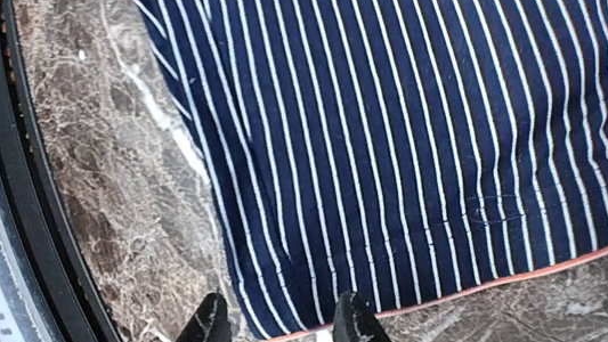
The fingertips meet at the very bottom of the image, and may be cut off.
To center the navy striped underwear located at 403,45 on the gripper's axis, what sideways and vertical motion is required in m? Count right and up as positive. +0.038, +0.061
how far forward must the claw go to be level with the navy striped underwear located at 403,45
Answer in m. 0.056
